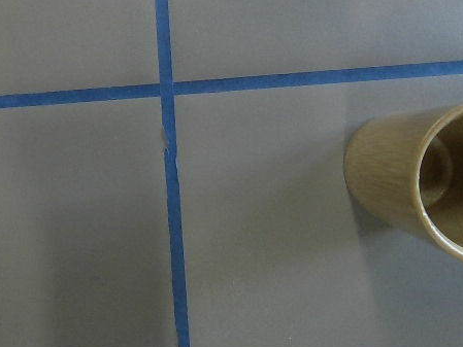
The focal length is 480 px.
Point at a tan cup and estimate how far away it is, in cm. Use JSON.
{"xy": [447, 173], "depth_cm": 34.4}
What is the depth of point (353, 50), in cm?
36.1
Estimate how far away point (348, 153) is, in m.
0.35
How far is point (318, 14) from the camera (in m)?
0.36
